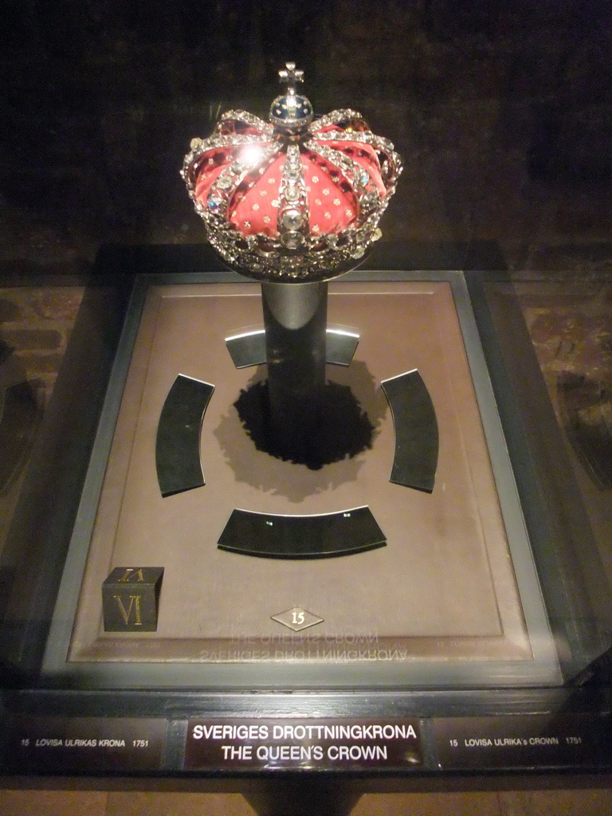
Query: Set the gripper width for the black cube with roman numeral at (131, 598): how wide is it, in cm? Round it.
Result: roughly 6 cm
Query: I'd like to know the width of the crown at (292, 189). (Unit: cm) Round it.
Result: roughly 19 cm
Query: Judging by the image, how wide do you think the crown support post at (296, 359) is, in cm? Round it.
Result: roughly 6 cm
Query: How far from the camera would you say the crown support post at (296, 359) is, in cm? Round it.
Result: roughly 85 cm
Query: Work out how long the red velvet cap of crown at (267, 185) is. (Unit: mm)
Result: roughly 167 mm
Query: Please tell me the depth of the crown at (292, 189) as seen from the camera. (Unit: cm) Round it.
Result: roughly 70 cm
